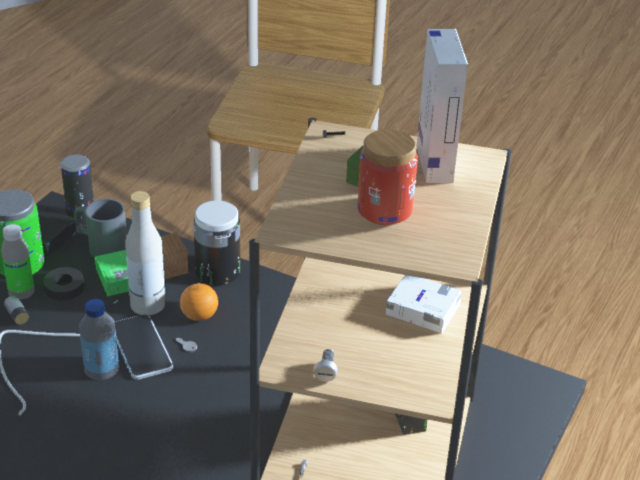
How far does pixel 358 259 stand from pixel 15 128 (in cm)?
297.1

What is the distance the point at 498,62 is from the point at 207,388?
2986mm

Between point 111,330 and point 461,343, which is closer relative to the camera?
point 461,343

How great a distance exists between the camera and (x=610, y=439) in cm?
313.6

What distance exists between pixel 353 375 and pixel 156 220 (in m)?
2.246

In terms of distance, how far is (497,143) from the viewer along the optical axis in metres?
4.223

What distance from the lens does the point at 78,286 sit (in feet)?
6.987

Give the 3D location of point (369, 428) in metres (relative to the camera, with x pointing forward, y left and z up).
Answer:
(1.896, -0.077, -0.293)

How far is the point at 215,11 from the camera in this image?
493.3cm

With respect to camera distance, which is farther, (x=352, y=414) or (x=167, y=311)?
(x=167, y=311)

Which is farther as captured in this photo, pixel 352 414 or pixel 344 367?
pixel 352 414

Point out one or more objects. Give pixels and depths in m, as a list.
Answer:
- can (77, 184): 2.231 m
- bottle (98, 342): 1.926 m

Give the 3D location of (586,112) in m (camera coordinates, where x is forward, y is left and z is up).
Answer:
(4.403, -0.963, 0.461)

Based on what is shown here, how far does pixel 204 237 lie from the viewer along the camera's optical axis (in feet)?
6.907

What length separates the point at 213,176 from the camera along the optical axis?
3.477 meters

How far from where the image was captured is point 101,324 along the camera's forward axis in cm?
191.8

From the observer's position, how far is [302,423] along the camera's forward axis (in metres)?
1.900

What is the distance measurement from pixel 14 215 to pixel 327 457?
69.4cm
